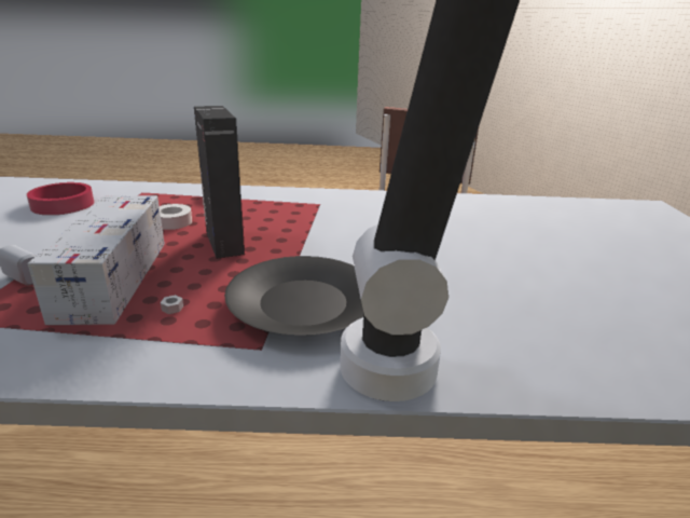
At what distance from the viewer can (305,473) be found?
1.41m

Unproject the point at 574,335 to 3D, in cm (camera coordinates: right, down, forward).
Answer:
(23.7, 7.9, 50.0)

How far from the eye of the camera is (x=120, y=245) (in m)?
0.50

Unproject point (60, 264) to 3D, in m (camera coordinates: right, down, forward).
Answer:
(-0.267, 0.006, 0.453)

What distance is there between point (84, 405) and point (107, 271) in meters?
0.13

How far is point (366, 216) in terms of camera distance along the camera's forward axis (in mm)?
780

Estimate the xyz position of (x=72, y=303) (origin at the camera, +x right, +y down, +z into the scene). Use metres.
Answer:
(-0.266, 0.044, 0.472)

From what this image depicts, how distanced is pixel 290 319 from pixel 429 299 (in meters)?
0.18

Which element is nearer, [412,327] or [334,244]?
[412,327]

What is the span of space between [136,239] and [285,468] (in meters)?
1.09

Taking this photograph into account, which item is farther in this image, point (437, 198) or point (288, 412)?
point (288, 412)

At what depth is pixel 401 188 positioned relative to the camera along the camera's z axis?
1.133ft

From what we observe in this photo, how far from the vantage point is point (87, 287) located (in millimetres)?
466

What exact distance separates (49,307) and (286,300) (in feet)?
0.76

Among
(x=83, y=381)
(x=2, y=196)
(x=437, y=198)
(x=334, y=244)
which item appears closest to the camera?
(x=437, y=198)

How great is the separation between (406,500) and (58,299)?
3.846 feet

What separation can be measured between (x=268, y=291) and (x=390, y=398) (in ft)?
0.69

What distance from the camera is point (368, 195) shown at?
2.859 ft

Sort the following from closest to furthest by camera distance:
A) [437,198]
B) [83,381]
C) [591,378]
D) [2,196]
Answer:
[437,198], [83,381], [591,378], [2,196]

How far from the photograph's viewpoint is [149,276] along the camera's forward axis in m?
0.58

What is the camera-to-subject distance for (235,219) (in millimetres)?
611

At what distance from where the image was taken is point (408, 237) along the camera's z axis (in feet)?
1.16
